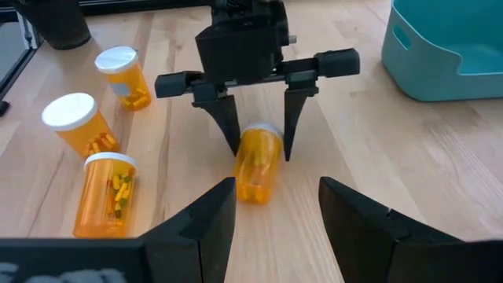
camera fixed. does the white cap at pixel column 68, row 112 move left or right to get centred horizontally? right
Compared to the teal bin at pixel column 442, row 54, is the white cap at pixel column 68, row 112 more to the left or to the right in this photo? left
Across the image, toward the white cap at pixel column 68, row 112, which way does the orange medicine bottle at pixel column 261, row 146 need to go? Left or right? left
Vertical direction only, in the image: which way is the teal bin at pixel column 442, row 54 from the white cap at pixel column 68, row 112, up or down? up
